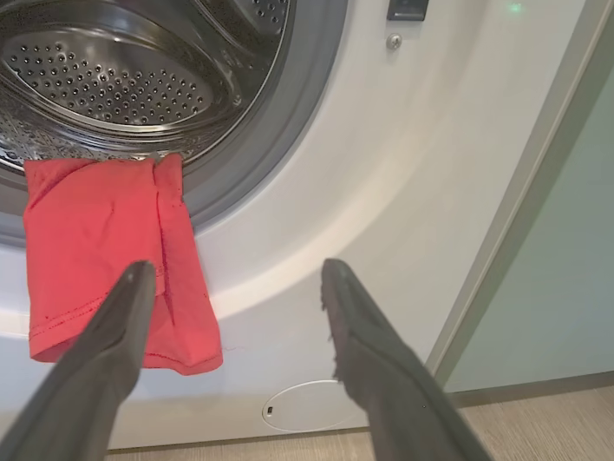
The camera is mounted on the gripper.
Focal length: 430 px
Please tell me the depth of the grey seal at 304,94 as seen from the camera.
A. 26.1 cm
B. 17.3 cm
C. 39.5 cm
A.
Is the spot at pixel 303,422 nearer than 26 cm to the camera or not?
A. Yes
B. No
B.
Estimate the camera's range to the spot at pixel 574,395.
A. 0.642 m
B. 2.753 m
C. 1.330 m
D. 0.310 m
A.
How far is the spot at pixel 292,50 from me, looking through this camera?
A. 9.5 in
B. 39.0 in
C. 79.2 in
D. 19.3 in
A.
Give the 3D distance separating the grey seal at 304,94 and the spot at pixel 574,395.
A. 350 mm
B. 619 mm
B.
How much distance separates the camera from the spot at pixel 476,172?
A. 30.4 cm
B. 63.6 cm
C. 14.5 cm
A.
